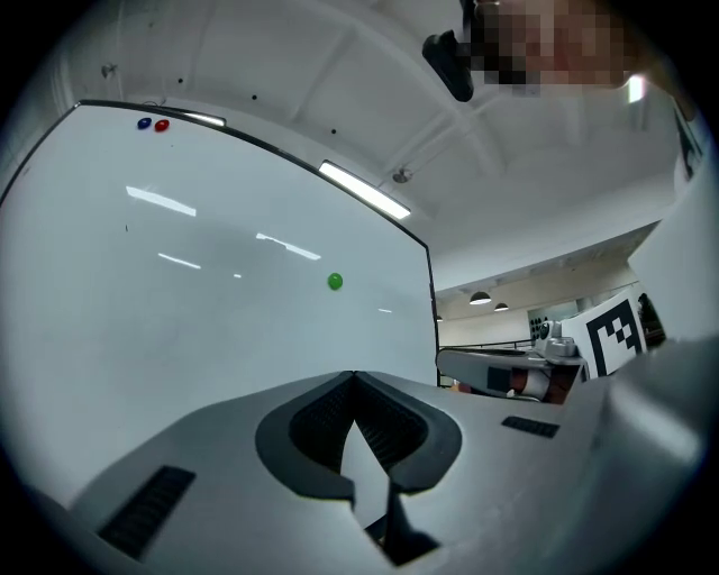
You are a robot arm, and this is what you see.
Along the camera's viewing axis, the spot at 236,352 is 179 mm out.
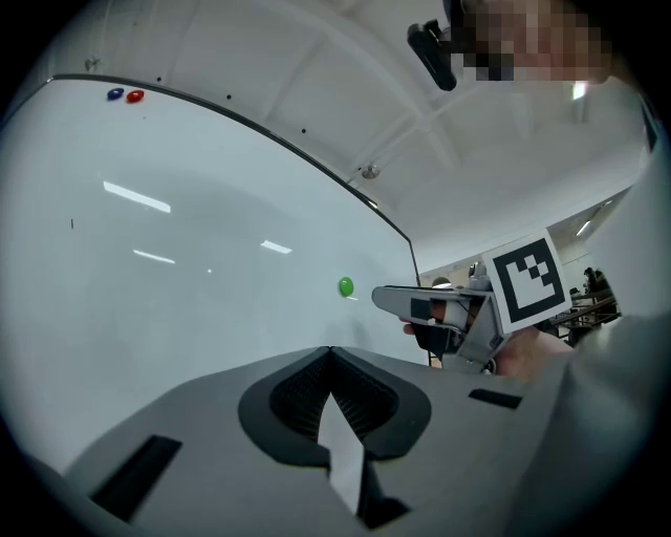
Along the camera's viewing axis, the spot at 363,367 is 75 mm out.
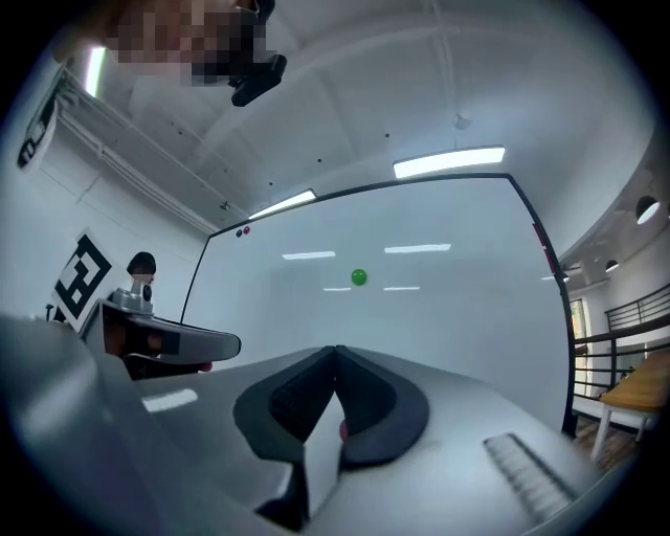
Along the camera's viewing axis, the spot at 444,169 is 1181 mm out.
